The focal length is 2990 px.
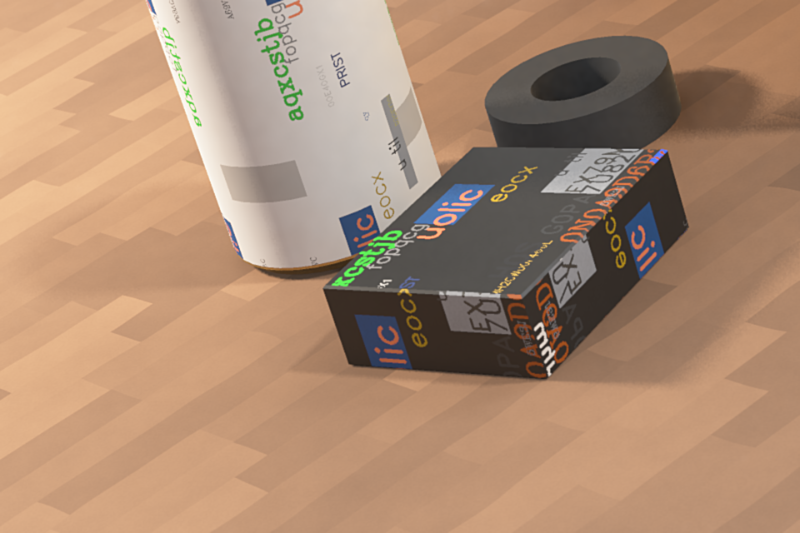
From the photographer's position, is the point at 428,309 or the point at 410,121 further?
the point at 410,121

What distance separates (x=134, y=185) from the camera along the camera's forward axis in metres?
1.099

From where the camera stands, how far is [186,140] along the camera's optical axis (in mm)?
1123

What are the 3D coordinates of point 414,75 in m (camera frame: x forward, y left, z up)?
(1.114, -0.005, 0.071)

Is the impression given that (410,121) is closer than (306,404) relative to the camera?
No

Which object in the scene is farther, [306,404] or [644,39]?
[644,39]

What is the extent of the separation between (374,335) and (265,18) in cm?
11.1

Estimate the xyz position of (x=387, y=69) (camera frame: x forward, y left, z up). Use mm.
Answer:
(972, 4, 64)

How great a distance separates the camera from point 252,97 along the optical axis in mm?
955

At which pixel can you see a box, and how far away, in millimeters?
[507,261], 887 millimeters

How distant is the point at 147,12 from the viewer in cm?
126.2

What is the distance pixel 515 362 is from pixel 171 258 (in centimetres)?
19.1

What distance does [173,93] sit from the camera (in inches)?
46.04

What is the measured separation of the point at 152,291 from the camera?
101.2cm

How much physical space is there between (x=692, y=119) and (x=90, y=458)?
0.240 meters

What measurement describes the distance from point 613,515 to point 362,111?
8.38 inches

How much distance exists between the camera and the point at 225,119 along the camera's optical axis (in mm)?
964

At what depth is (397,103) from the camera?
97.7cm
